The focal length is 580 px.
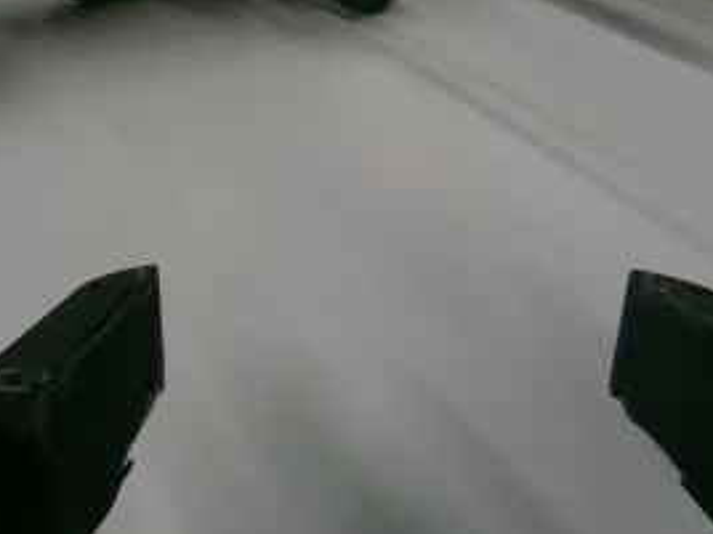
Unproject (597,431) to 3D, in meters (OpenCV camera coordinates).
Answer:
(0.056, 0.038, 0.138)

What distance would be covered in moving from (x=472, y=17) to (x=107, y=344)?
209 millimetres

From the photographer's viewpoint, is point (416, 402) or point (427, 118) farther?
point (427, 118)

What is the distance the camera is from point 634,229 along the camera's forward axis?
167 mm

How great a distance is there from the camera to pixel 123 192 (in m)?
0.20

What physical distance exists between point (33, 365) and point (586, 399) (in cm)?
12.2

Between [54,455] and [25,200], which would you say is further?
[25,200]

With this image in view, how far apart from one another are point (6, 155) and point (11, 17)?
108mm

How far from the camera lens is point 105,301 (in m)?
0.08

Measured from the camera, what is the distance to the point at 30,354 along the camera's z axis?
2.69 inches

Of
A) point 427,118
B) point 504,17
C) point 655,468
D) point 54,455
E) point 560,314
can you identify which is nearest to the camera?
point 54,455

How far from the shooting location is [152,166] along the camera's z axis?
0.21 m

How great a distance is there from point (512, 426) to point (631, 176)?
8.9 cm

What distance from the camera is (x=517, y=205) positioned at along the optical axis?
0.580 feet

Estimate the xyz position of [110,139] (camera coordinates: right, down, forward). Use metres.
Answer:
(-0.095, -0.049, 0.217)

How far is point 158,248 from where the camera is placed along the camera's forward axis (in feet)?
0.60

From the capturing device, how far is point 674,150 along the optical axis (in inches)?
7.18

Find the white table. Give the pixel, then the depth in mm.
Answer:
(365, 200), 185 mm
